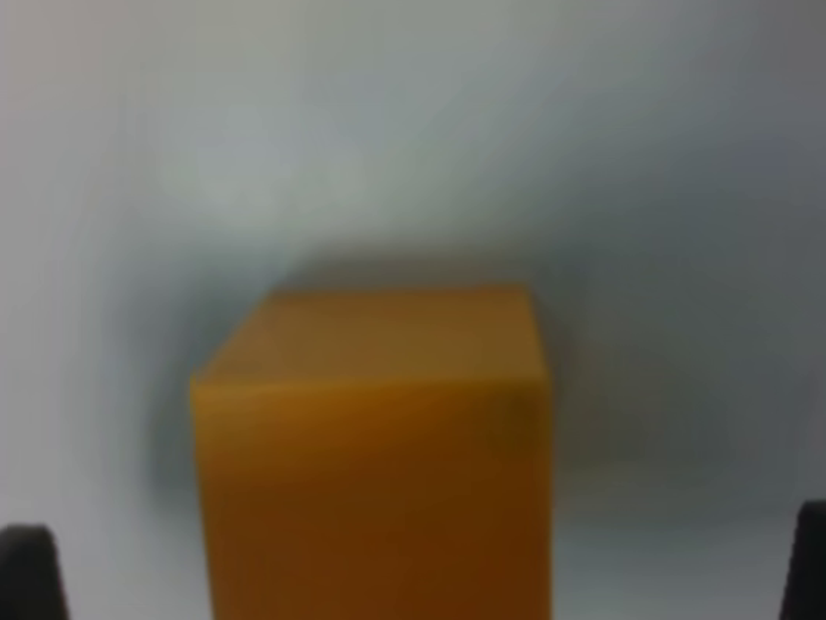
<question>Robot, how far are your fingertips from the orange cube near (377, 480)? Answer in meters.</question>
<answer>0.028m.</answer>
